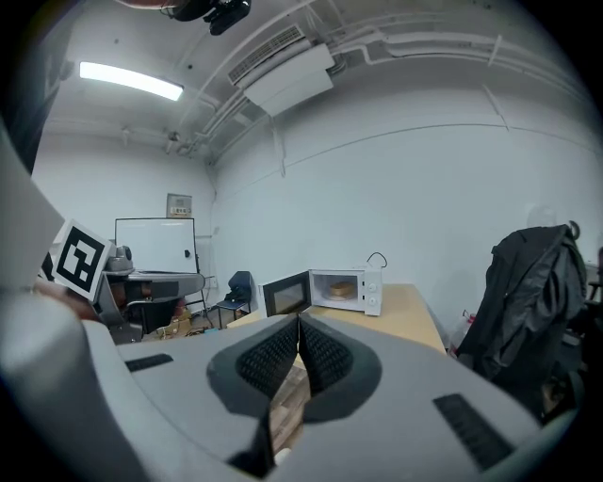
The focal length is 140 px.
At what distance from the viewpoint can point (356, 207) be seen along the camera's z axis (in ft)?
3.933

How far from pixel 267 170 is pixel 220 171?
1269mm

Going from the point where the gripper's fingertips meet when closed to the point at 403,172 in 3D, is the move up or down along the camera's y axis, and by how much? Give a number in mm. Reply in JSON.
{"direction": "up", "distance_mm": 628}

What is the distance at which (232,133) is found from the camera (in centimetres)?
185.0

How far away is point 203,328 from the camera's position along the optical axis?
1580mm

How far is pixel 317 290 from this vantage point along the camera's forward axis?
0.894m

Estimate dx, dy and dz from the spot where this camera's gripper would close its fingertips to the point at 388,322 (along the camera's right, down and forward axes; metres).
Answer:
(0.420, 0.333, 0.453)

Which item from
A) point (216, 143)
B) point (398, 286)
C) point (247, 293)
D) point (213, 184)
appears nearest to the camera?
point (398, 286)

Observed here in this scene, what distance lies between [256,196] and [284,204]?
491mm

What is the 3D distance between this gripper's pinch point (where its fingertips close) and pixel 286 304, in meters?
0.662

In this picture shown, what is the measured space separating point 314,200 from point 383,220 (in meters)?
0.687

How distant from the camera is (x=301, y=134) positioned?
57.07 inches

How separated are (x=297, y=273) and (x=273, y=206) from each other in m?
1.126

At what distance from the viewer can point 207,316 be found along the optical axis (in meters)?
1.892

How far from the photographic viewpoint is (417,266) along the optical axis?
958mm

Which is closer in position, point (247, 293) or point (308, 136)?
point (308, 136)

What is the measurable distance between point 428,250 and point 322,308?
949mm

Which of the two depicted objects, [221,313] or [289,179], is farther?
[221,313]

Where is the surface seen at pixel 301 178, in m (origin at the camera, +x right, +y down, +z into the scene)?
(-0.006, -0.681, 1.465)

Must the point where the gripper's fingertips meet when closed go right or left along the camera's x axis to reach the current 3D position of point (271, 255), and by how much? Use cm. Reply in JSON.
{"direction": "left", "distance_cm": 35.5}

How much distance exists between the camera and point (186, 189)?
1981 mm

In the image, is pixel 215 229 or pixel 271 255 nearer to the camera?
pixel 271 255

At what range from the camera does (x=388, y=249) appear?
1.077 m

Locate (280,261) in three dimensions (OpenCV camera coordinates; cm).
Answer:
(-24.9, 23.6, 164.3)

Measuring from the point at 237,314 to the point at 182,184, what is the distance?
238.4 centimetres

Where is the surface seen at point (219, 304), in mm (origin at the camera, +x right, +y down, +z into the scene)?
(-1050, 809, 1579)

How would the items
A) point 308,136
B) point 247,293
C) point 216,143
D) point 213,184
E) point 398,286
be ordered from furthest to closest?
point 213,184 → point 216,143 → point 247,293 → point 308,136 → point 398,286
